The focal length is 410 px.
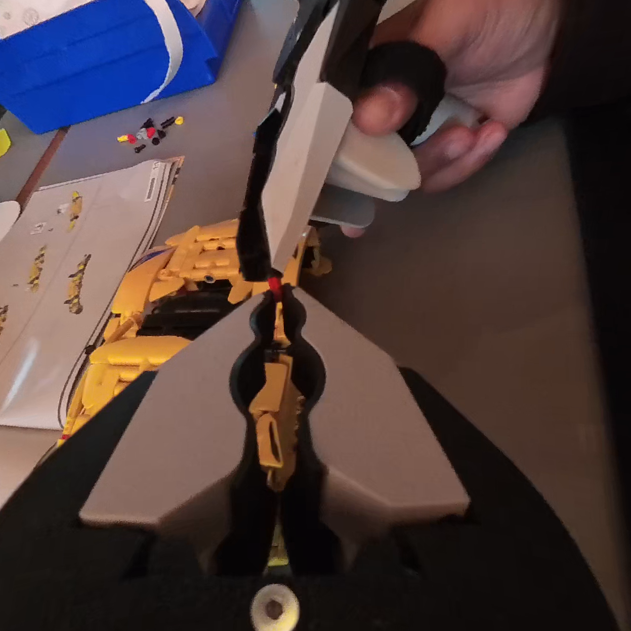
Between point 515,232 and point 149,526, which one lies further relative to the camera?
point 515,232

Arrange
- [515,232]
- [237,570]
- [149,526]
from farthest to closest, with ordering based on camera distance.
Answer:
[515,232] > [237,570] > [149,526]

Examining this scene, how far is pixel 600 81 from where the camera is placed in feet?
0.693

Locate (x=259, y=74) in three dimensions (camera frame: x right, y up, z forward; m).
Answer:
(-0.057, 0.239, 0.412)

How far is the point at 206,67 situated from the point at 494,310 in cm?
37.1

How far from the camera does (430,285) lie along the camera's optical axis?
237 mm

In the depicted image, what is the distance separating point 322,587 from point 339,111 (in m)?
0.140

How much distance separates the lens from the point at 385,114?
154 millimetres

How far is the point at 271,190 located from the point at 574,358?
0.157 m

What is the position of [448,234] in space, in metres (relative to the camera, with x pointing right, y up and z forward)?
(0.078, 0.047, 0.251)

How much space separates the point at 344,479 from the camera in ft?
0.228

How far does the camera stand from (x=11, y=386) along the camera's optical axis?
0.275 metres

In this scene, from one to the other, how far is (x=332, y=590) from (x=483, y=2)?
20.9cm

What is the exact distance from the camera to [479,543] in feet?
0.203

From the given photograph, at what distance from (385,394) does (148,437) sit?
0.049m

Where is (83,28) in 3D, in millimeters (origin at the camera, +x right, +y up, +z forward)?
(-220, 270, 378)

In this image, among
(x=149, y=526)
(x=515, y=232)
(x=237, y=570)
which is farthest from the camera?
(x=515, y=232)

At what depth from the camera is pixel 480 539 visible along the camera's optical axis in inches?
2.45

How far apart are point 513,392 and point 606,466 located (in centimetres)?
4.3

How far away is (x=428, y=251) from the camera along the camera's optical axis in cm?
25.0

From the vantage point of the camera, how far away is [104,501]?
0.206 ft
